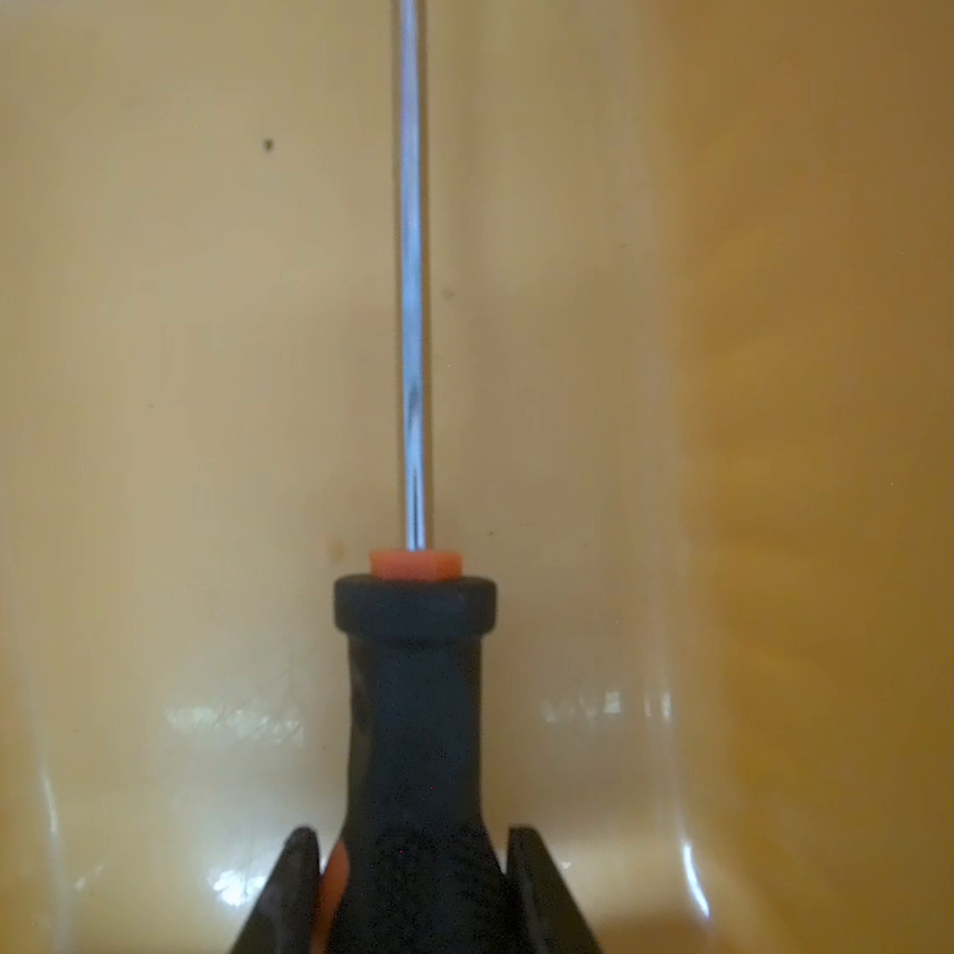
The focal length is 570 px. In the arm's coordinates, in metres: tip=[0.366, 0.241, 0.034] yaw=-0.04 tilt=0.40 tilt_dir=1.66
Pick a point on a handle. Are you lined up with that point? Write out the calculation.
Handle: pixel (415, 701)
Spot straight below the gripper: (413, 842)
Error right in the picture ≈ 0.001 m
Error up in the picture ≈ 0.026 m
Picture right, in the arm's axes = (cos(yaw), sin(yaw)) = (cos(-0.04), sin(-0.04)) = (0.999, -0.040)
Picture up, in the arm's axes = (-sin(yaw), cos(yaw)) = (0.040, 0.999)
Move = error right · picture right + error up · picture up = 0.001 · (0.999, -0.040) + 0.026 · (0.040, 0.999) = (0.002, 0.026) m
New position = tip + move = (0.366, 0.241) + (0.002, 0.026) = (0.368, 0.267) m
Distance to move = √(0.002² + 0.026²) = 0.026 m
Lined up (within 0.02 m)? 0.026 ≥ 0.02, so no
